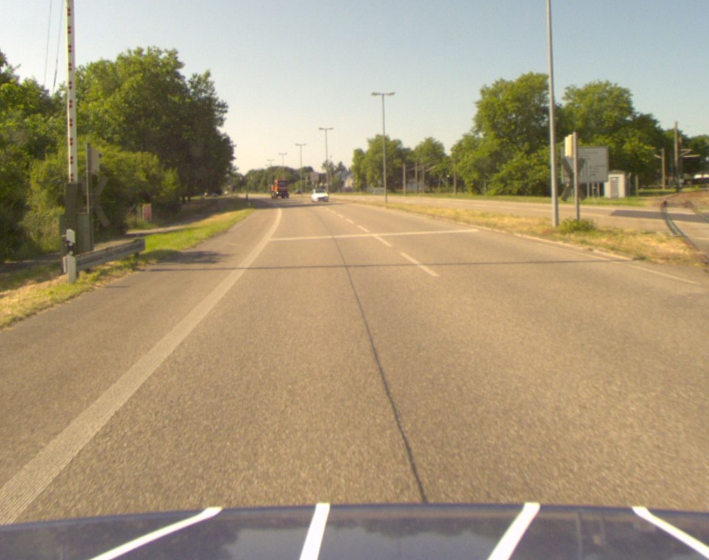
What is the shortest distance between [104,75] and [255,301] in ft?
186

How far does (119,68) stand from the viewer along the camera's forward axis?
5909 centimetres

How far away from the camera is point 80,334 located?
7.75m

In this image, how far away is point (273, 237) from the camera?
22.3 m

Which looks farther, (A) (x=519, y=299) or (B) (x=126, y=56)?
(B) (x=126, y=56)

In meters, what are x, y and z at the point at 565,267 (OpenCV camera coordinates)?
(4.17, -0.32, 12.68)

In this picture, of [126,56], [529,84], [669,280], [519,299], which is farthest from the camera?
[529,84]

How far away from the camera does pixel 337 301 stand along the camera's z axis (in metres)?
9.51

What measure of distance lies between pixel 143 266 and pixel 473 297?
26.7ft

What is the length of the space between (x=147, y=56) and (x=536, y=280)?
186ft

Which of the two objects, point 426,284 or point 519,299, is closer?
point 519,299

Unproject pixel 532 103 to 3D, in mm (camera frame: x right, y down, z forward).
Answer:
(22383, -22680, 77750)

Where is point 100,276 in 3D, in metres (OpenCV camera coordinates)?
(-5.75, -0.11, 13.72)

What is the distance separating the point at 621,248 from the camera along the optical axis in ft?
48.9

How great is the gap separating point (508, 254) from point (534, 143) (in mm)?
68976

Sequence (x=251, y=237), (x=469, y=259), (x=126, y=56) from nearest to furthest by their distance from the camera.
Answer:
1. (x=469, y=259)
2. (x=251, y=237)
3. (x=126, y=56)

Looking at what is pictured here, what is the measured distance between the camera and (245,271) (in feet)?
43.9

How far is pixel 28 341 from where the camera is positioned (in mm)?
7492

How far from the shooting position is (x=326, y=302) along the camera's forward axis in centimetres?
932

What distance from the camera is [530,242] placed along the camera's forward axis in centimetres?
1759

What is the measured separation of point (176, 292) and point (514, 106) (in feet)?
242

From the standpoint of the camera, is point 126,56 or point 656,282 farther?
point 126,56

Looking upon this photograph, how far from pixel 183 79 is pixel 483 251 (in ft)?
180
